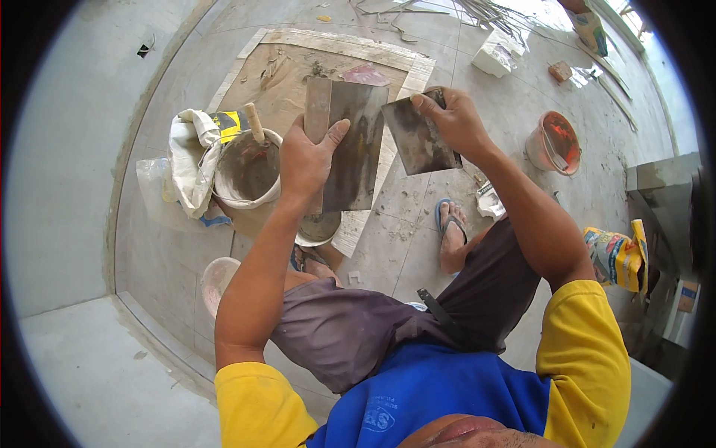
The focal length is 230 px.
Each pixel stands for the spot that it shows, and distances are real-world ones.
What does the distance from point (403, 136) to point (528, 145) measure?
0.716 metres

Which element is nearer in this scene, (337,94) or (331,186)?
(337,94)

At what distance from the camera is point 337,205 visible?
14.18 inches

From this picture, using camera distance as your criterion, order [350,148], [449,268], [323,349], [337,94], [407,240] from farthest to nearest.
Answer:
[407,240]
[449,268]
[323,349]
[350,148]
[337,94]

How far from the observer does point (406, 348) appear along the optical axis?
38.0 centimetres

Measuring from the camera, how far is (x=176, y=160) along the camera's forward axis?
1.515 feet

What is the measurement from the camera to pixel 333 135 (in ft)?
0.924

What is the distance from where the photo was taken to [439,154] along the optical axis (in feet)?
1.012

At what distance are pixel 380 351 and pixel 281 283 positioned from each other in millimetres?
265

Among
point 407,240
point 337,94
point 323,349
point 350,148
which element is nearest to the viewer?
point 337,94

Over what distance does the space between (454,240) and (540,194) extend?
0.450 m

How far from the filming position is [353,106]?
28.4 cm

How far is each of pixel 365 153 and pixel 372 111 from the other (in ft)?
0.212

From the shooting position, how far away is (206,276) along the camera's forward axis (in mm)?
631

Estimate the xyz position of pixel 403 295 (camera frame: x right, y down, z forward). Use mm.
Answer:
(152, 237, 737)

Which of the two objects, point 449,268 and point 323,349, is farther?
point 449,268

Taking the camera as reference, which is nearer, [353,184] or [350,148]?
[350,148]

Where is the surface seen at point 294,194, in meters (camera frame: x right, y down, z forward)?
(-0.076, -0.037, 0.266)

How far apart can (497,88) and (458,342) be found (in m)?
0.941

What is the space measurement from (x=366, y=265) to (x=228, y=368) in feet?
1.903

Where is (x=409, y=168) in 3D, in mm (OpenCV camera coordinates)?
(80, -87, 343)

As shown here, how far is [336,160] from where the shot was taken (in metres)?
0.317

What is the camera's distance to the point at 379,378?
313 mm
